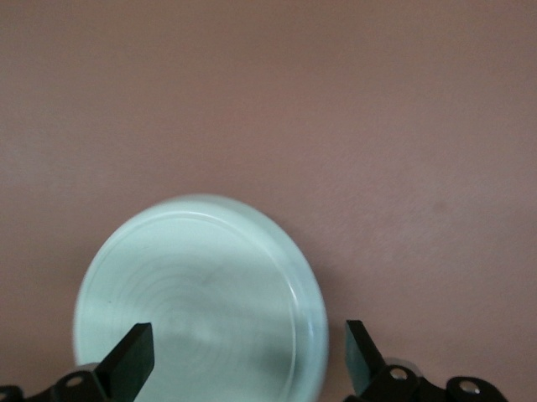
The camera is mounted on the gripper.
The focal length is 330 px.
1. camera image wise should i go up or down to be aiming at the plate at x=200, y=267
up
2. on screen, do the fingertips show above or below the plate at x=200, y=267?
below
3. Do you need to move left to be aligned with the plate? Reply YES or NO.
YES
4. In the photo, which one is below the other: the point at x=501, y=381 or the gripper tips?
the point at x=501, y=381
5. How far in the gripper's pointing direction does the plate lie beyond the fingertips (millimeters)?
54 millimeters
